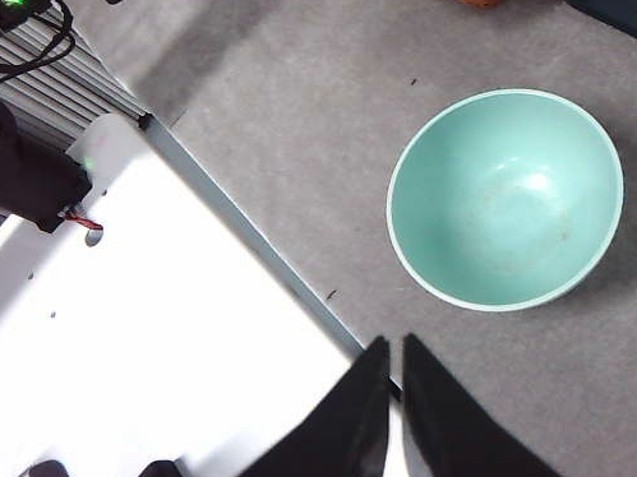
> Would cropping away the left half of this picture keep the teal bowl at column 506, row 189 in view?
yes
> If you were aiming the camera, would you swing it right or left to put the teal bowl at column 506, row 189 dead centre?
right
